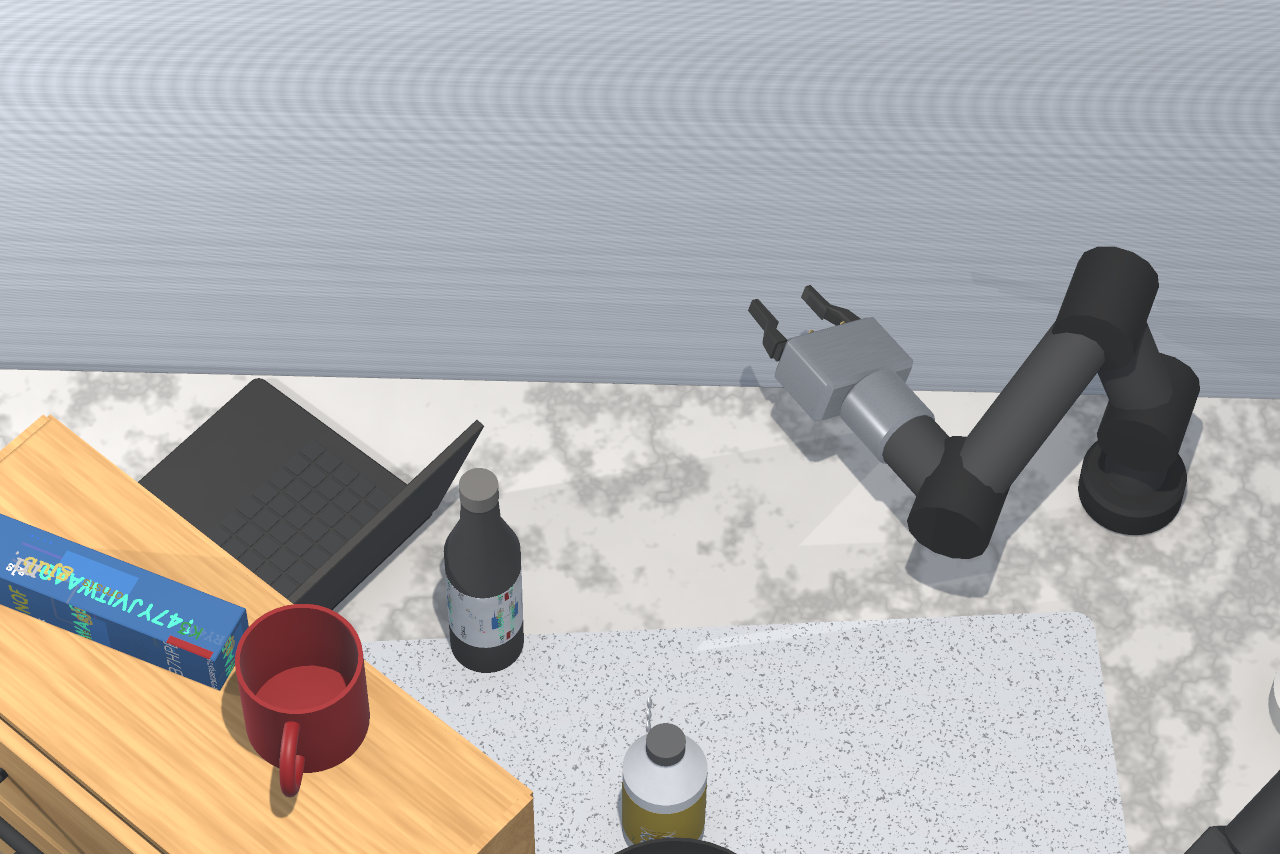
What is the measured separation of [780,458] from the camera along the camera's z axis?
287.2 cm

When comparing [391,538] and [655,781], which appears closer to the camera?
[655,781]

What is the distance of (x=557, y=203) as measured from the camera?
285.3cm

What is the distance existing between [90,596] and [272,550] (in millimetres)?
585

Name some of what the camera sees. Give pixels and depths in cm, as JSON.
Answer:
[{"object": "bottle", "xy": [663, 787], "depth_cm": 256.9}]

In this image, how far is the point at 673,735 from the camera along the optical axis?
2560 millimetres

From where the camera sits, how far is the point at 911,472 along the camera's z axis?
2688 mm

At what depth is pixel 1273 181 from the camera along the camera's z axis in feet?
9.212

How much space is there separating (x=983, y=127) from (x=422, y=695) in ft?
2.119

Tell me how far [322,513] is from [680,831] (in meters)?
0.432

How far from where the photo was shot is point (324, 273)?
294.1cm

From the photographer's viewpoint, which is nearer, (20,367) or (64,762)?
(64,762)

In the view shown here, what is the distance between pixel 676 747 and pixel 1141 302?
0.505m

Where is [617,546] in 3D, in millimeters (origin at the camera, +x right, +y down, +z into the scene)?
(-19, 99, 2820)

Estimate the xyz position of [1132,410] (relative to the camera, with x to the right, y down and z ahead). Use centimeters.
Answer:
(39.4, -1.3, 271.7)

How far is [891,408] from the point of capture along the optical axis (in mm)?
2706

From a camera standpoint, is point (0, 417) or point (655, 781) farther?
point (0, 417)

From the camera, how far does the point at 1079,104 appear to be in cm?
273.2
